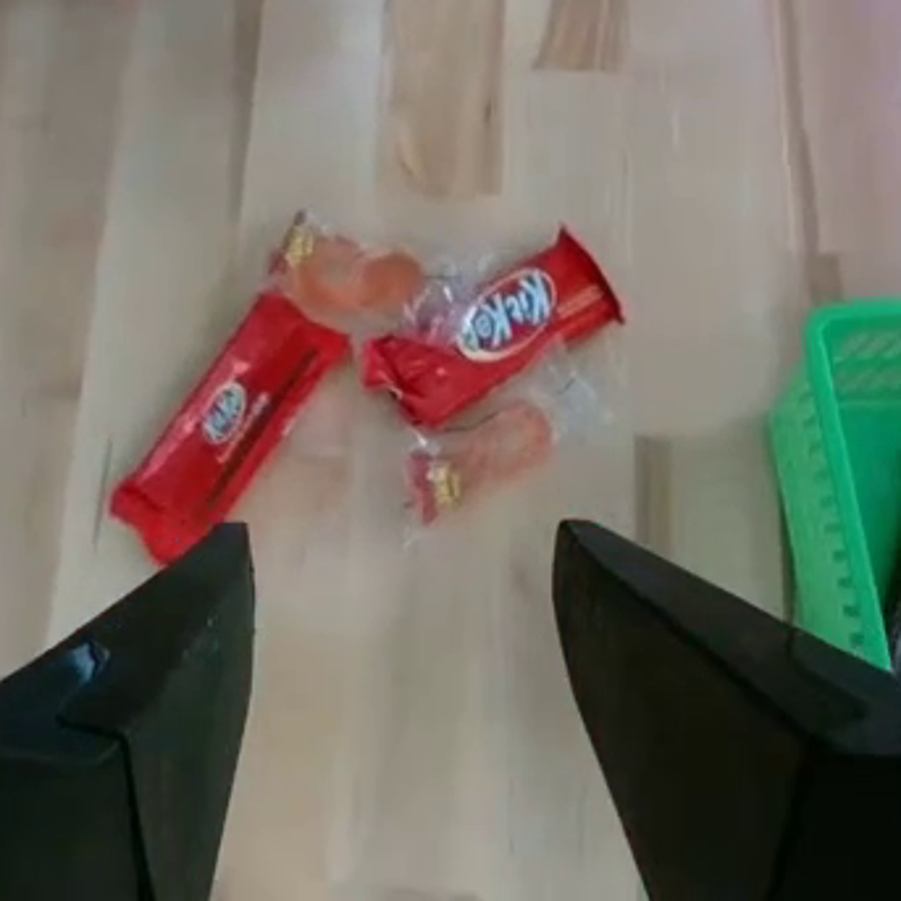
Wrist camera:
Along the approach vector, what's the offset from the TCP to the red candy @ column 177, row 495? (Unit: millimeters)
~140 mm
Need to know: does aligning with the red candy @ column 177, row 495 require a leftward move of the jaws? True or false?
true
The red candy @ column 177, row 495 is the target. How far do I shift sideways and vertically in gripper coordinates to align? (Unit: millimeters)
left by 62 mm; down by 56 mm
